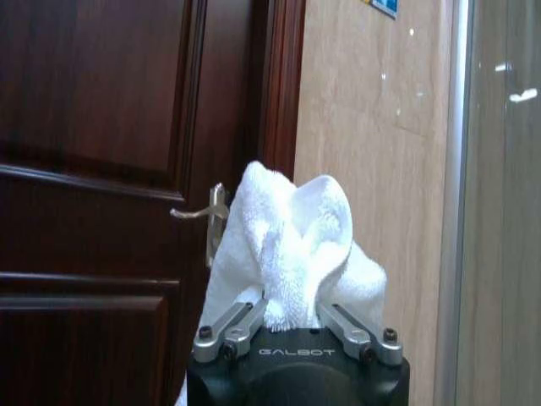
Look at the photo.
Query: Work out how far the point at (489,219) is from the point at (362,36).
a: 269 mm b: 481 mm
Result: b
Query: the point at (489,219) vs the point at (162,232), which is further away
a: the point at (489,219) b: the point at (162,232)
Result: a
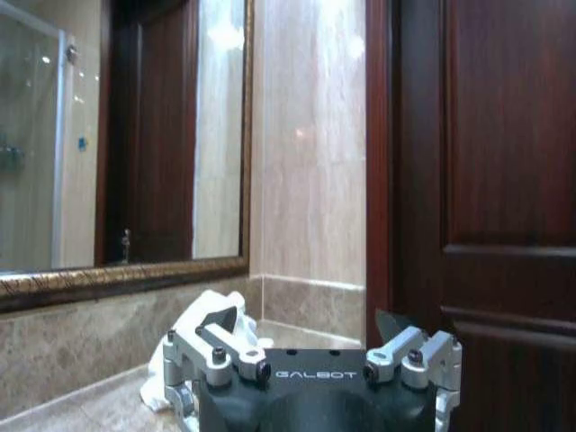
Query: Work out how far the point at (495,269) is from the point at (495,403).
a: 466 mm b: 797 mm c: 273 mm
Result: c
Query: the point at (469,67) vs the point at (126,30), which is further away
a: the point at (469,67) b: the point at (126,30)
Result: b
